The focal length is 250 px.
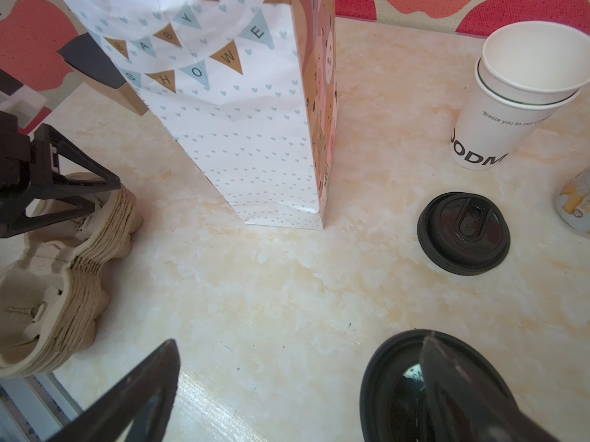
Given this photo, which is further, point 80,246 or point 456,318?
point 80,246

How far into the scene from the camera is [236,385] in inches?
10.81

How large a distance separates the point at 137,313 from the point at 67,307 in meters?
0.075

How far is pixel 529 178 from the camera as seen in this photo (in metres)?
0.297

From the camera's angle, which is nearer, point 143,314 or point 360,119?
point 143,314

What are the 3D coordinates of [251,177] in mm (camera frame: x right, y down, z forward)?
(-42, -40, 240)

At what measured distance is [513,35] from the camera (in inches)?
9.01

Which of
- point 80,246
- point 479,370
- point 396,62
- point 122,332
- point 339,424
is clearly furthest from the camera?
point 396,62

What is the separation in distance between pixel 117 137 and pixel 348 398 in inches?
21.28

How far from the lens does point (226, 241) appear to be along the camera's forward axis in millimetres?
342

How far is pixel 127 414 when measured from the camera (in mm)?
71

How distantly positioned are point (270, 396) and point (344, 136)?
1.071 feet

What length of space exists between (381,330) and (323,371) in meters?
0.073

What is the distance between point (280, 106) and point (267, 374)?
25.3 cm

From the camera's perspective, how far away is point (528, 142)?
31.4 centimetres

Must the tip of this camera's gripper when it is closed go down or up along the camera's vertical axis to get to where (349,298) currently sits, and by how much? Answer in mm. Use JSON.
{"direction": "down", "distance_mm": 36}

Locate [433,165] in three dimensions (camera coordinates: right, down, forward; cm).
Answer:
(18.7, -7.0, 32.7)

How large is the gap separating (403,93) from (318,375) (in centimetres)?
39.0

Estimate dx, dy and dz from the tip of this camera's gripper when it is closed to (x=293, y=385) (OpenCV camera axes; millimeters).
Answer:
(-2, 114, 169)

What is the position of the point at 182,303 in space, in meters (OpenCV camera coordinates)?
(-0.142, 0.097, 0.320)

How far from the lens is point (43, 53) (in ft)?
1.753

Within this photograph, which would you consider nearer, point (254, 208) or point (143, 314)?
point (254, 208)

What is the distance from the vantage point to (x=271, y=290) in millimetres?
306

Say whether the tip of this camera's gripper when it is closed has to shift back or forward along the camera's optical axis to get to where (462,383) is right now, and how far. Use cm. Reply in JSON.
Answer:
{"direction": "back", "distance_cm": 2.4}

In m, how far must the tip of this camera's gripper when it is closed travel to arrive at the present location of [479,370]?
0.122

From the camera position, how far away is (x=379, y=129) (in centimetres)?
36.5

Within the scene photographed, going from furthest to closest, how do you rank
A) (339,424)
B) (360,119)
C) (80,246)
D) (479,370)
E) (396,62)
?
1. (396,62)
2. (360,119)
3. (80,246)
4. (339,424)
5. (479,370)
